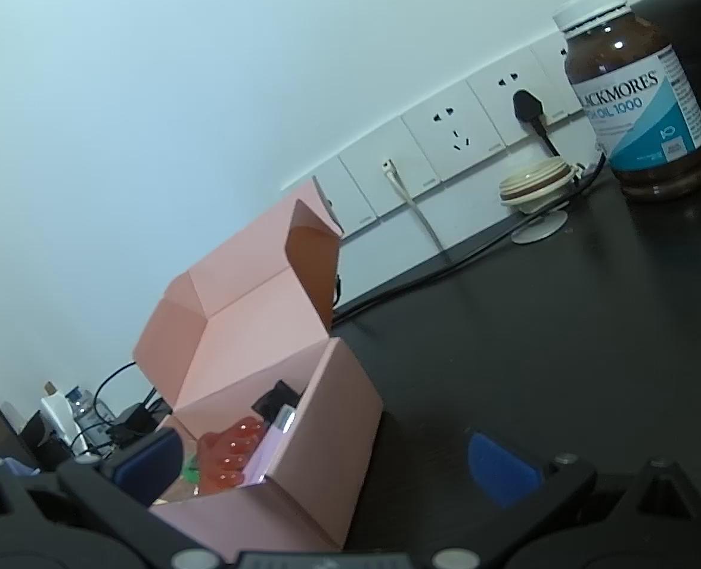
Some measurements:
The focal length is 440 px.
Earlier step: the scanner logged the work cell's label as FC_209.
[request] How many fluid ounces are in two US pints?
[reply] 32 US fluid ounces
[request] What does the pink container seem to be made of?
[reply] It seems to be made of thin cardboard.
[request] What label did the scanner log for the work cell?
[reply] FC_209
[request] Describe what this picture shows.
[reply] A tilted view from a gripper shows an open pink box with small items inside on a dark tabletop, with a row of wall sockets and a brown bottle with a white lid behind it.
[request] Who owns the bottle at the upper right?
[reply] I can't tell from the photo who owns it.
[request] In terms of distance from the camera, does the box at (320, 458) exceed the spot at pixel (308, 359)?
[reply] Nope.
